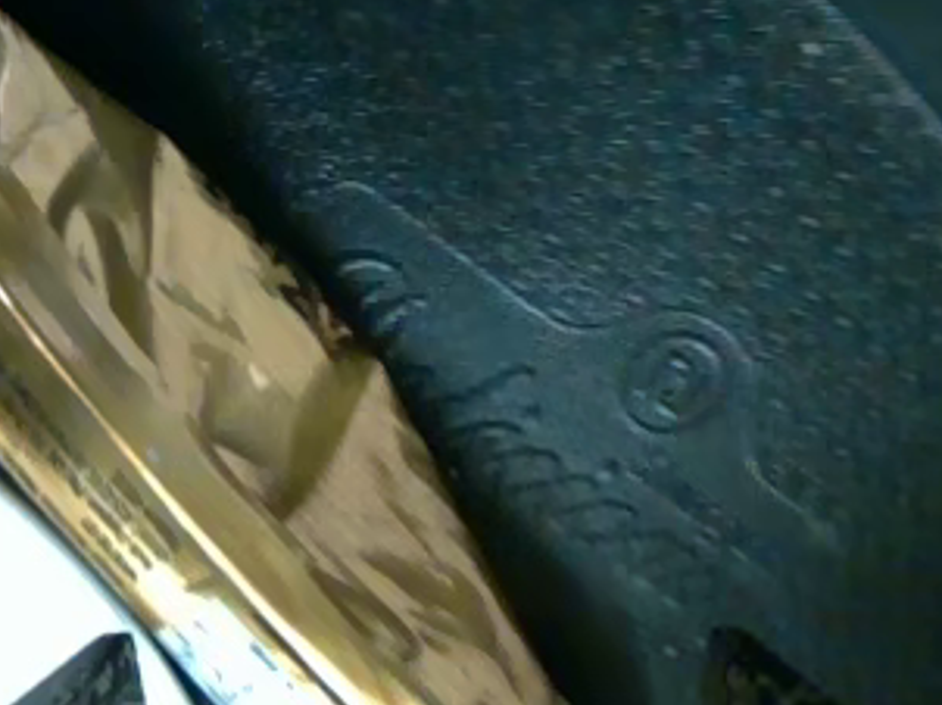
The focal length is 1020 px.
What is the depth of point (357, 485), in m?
0.12
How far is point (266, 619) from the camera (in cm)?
10.4
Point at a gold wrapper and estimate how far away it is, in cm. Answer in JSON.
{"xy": [7, 216], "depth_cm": 9.7}
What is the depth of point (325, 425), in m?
0.12
